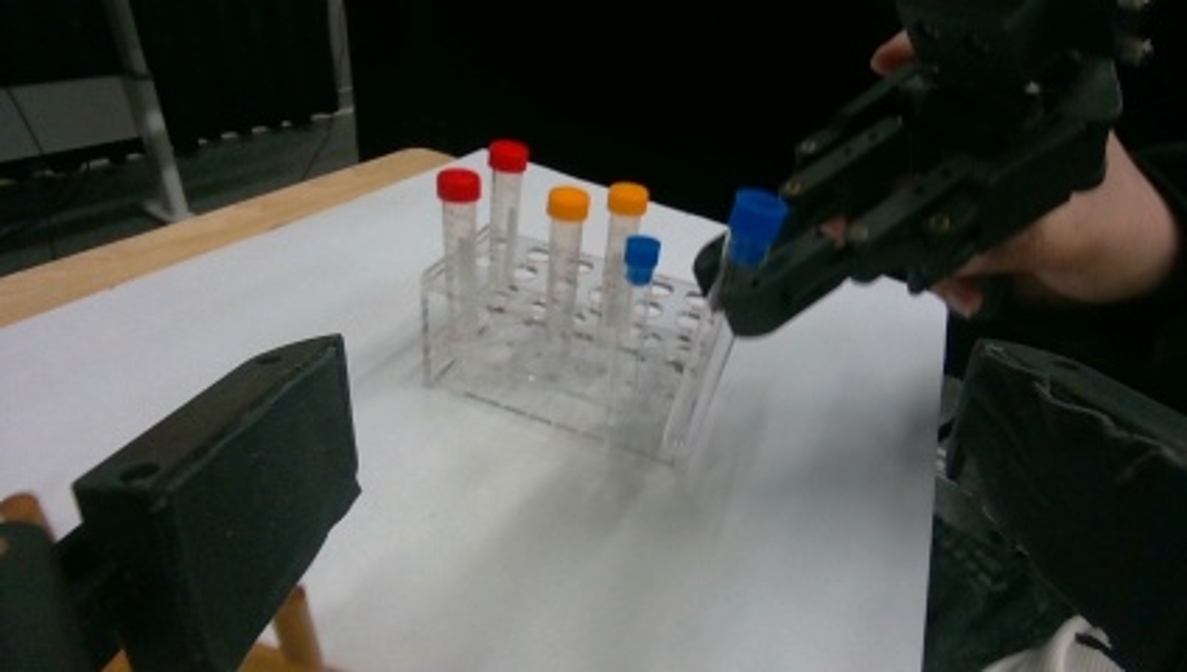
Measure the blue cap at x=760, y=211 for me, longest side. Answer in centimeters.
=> 2.4
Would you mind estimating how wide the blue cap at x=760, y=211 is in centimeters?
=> 1.6
